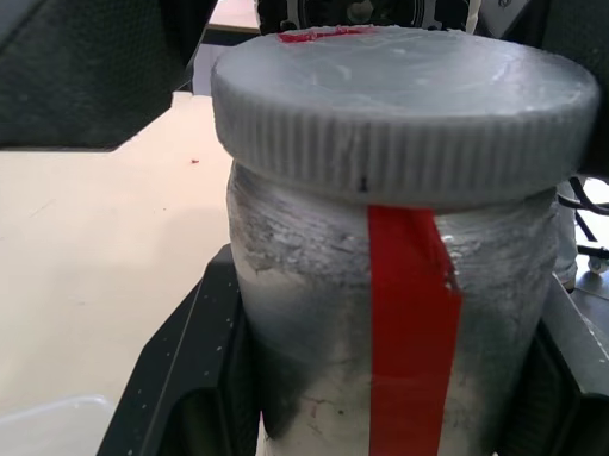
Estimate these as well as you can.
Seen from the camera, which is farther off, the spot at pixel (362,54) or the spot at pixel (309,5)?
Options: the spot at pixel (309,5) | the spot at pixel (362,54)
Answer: the spot at pixel (309,5)
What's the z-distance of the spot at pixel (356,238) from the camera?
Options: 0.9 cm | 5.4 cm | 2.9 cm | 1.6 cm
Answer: 5.4 cm
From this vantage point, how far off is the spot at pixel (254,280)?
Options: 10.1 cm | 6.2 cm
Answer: 6.2 cm
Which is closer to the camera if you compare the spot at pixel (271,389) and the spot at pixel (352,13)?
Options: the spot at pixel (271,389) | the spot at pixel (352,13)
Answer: the spot at pixel (271,389)
